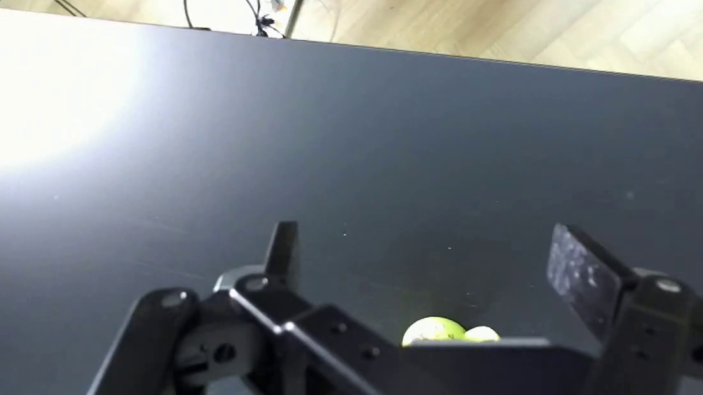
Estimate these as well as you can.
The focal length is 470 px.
Question: For this image, determine the depth of the cup at pixel (433, 328). Answer in centimeters. Format: JSON
Answer: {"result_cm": 54.5}

Question: what depth is the point at (28, 254) at
Answer in centimeters. Format: JSON
Answer: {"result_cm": 62.5}

Question: How far is it from the cup at pixel (433, 328) over to the point at (637, 29)? Answer in centimeters. Format: JSON
Answer: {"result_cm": 100.8}

